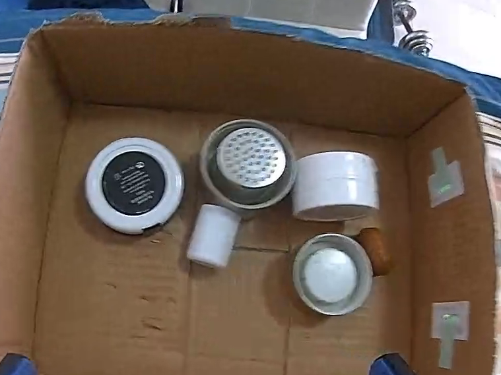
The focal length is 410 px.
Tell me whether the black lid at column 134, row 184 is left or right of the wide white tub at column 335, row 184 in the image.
left

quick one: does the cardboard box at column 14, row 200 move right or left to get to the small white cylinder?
right

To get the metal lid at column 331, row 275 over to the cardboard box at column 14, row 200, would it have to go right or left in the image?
left

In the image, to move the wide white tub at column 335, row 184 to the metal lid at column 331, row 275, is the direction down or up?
down

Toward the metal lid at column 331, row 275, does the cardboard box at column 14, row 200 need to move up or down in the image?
down

